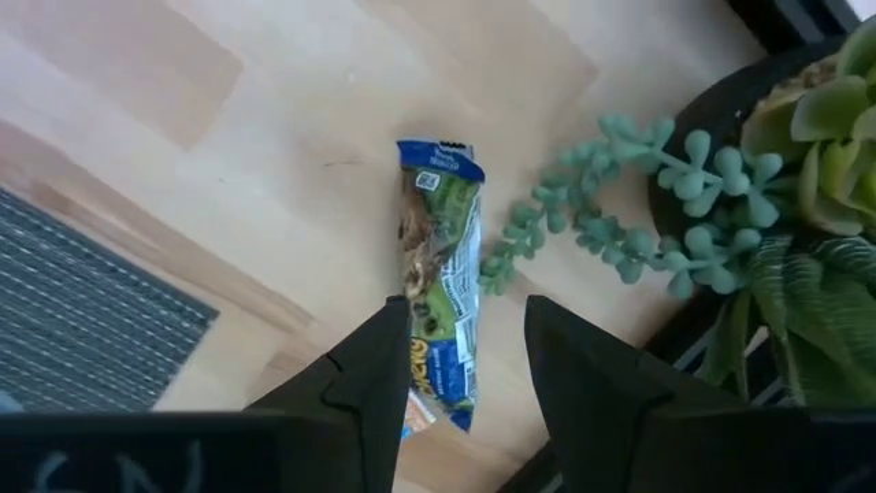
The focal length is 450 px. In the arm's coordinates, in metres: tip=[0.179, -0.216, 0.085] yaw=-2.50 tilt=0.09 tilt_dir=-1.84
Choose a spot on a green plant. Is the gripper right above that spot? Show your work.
Green plant: at (767, 178)
Where the gripper would land: (449, 236)
Error right in the image ≈ 0.094 m
Error up in the image ≈ 0.030 m
Image right, in the arm's axes = (cos(yaw), sin(yaw)) = (cos(-2.50), sin(-2.50)) = (-0.801, -0.598)
Image up, in the arm's axes = (-sin(yaw), cos(yaw)) = (0.598, -0.801)
Move = error right × image right + error up × image up = 0.094 × (-0.801, -0.598) + 0.030 × (0.598, -0.801) = (-0.057, -0.080) m
Goal = tip + move = (0.179, -0.216) + (-0.057, -0.080) = (0.122, -0.296) m
Distance to move = √((-0.057)² + (-0.080)²) = 0.098 m
Lined up (within 0.02 m)? 0.098 ≥ 0.02, so no
